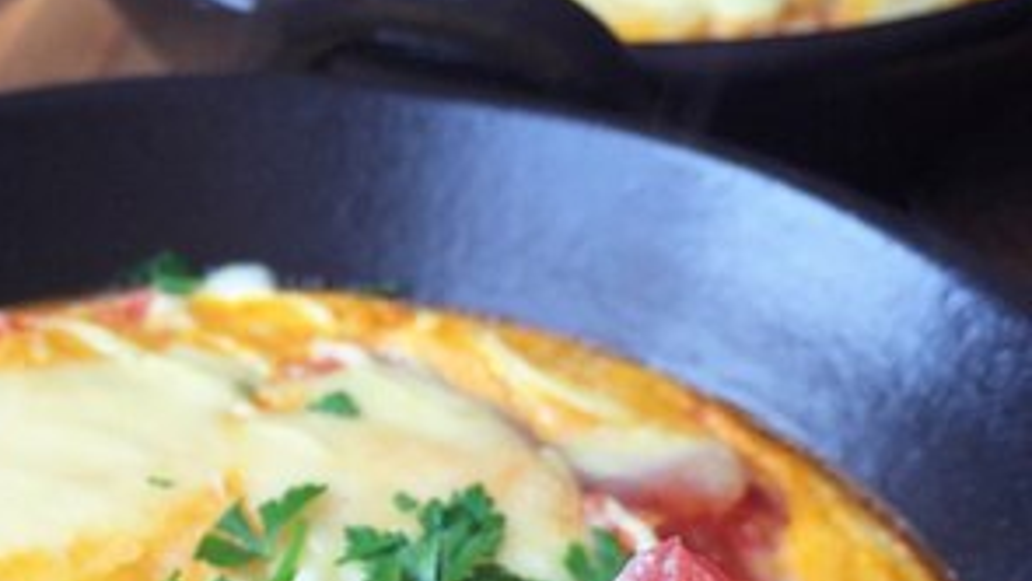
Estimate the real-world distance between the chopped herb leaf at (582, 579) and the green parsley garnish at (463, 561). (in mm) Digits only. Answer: 13
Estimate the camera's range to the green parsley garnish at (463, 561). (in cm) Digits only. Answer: 32.4
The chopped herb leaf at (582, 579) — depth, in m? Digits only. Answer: 0.326
